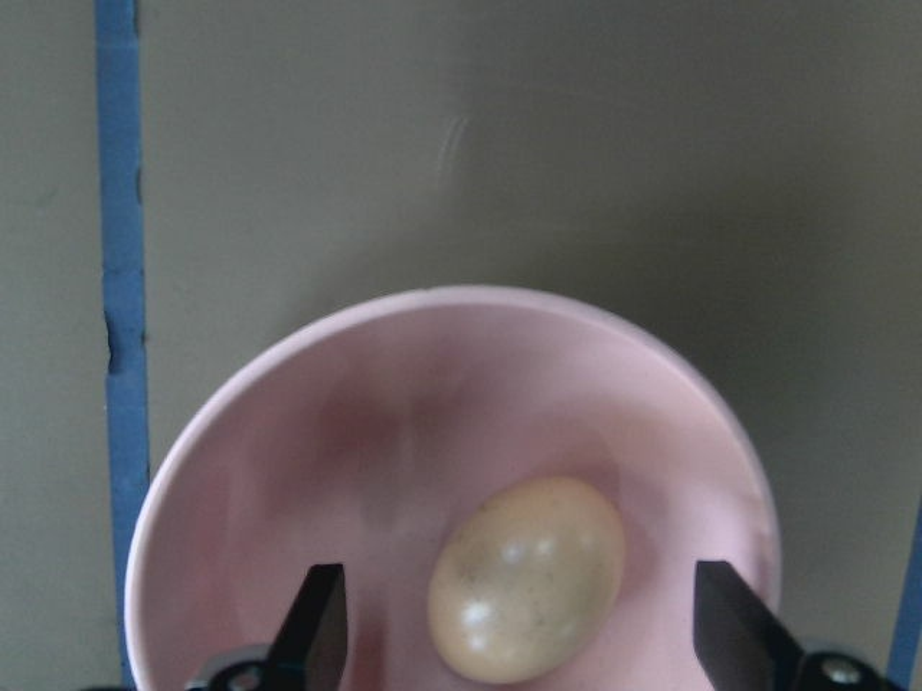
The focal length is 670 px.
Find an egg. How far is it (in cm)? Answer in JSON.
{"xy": [526, 575], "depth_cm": 15.6}
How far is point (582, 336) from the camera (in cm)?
14.0
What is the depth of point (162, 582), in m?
0.135
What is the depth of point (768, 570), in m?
0.143
